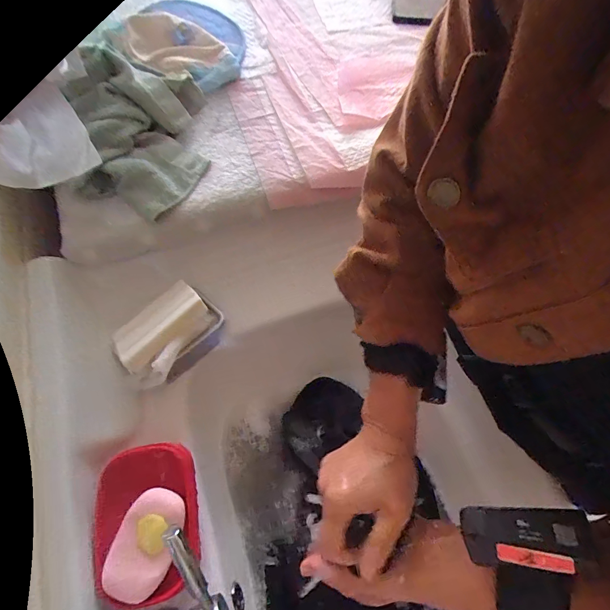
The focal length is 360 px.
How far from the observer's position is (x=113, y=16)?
660 millimetres

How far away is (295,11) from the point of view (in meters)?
0.583

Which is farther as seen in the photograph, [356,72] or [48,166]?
[356,72]

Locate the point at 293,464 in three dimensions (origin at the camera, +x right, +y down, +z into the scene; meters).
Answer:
(-0.015, 0.207, 0.465)

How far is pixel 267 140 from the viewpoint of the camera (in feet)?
1.568

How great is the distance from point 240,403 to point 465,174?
0.388 metres

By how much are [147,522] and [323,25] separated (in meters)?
0.705

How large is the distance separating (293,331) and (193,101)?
0.351 meters

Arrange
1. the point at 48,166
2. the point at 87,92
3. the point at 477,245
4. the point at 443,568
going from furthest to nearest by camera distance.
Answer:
the point at 87,92 > the point at 48,166 > the point at 443,568 > the point at 477,245

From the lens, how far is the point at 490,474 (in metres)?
0.506

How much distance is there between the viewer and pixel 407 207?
26.0 cm

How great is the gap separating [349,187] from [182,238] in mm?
216

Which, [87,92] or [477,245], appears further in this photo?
[87,92]

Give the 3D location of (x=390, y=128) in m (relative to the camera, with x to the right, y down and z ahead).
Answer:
(0.067, -0.137, 0.278)

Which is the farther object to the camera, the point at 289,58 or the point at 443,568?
the point at 289,58

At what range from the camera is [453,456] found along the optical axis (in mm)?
529

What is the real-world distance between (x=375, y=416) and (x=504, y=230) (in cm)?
19.3

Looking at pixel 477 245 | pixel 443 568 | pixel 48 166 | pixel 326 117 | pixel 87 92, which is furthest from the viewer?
pixel 326 117

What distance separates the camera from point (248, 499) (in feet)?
1.458

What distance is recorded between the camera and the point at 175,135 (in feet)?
1.535

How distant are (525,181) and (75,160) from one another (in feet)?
1.117

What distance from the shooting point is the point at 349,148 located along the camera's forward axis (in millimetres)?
453

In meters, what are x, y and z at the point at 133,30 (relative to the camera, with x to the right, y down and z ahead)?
(-0.234, -0.374, 0.489)
